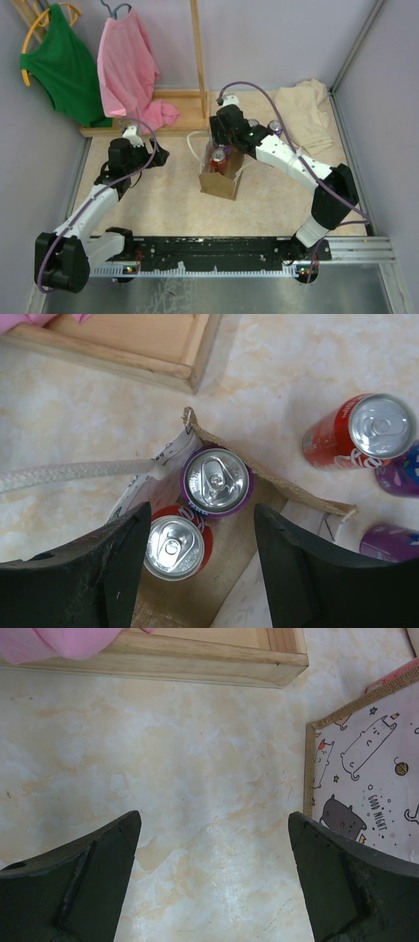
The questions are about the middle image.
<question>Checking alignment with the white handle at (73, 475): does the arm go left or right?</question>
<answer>left</answer>
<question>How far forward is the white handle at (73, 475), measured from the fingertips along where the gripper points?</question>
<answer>0.012 m</answer>
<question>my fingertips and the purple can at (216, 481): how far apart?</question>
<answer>0.064 m</answer>
